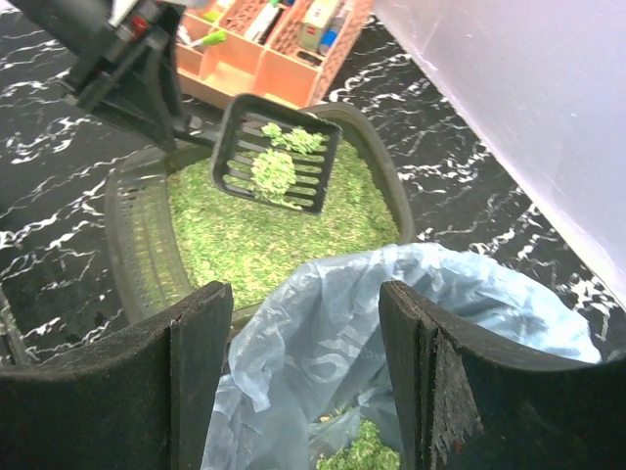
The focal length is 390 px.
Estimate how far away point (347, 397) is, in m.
0.438
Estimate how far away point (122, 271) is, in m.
0.418
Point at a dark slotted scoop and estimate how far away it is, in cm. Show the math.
Location: (248, 113)
Endpoints: (220, 138), (330, 169)
Apparent size = √((330 - 220)² + (169 - 138)²) = 114 px
Physical size ≈ 10.9 cm
Depth = focal length · physical size / apparent size = 390 · 10.9 / 114 = 37.3 cm
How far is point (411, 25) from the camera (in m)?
0.665
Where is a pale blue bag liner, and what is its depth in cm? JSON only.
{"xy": [307, 361], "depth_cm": 29.8}
